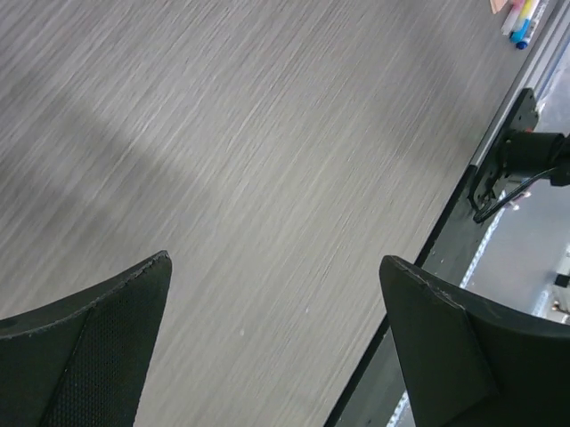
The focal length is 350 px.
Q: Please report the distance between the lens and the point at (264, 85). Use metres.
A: around 0.257 metres
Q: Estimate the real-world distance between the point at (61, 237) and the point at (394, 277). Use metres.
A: around 0.183 metres
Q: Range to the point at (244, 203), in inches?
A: around 10.5 inches
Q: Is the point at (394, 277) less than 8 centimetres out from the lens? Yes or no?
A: no
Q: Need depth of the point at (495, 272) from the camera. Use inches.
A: around 22.8 inches
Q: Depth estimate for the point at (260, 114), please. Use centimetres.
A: around 25.9 centimetres
